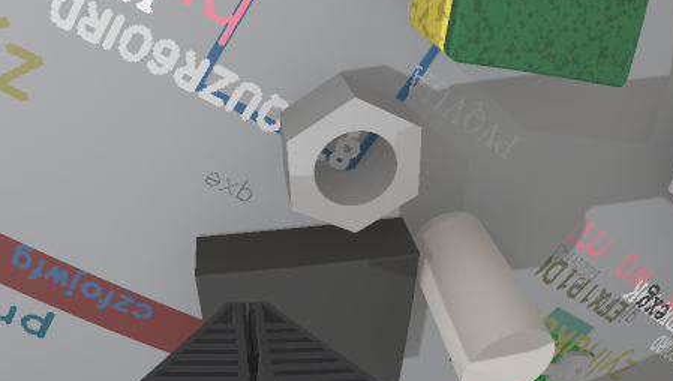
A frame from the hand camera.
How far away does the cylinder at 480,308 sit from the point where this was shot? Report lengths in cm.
I'd estimate 16.1 cm.
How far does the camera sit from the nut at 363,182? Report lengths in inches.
6.9 in, roughly.
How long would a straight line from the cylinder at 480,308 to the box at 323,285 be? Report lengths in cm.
About 5.1 cm apart.
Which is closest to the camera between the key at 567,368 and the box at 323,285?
Going with the box.
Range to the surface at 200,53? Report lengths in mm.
Its depth is about 153 mm.
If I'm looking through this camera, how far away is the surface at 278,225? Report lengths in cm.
Somewhere near 18.9 cm.
